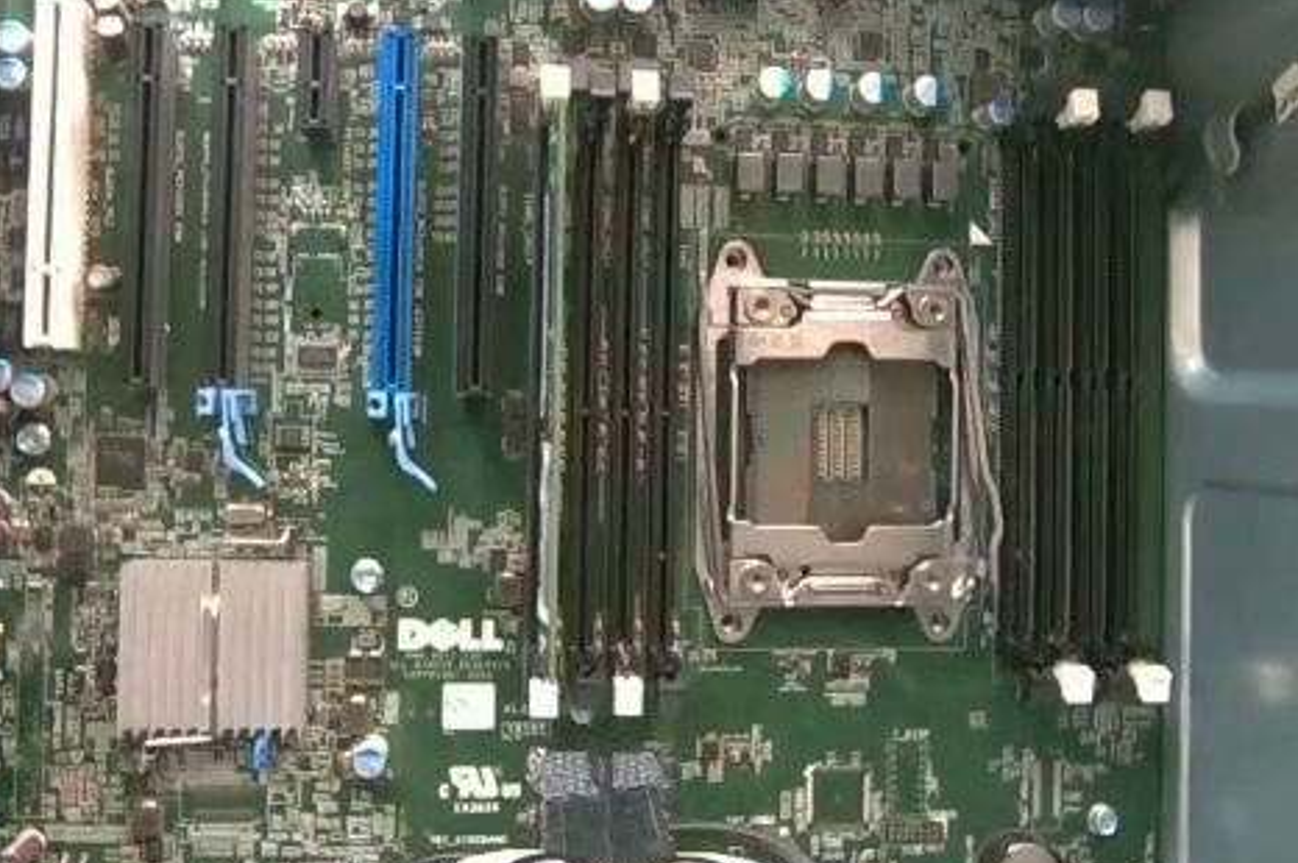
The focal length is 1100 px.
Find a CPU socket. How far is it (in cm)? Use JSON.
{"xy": [834, 480], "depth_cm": 28.4}
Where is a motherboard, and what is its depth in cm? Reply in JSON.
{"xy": [480, 285], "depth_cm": 27.7}
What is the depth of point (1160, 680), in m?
0.27
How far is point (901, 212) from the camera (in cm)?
29.0
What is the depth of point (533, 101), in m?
0.28
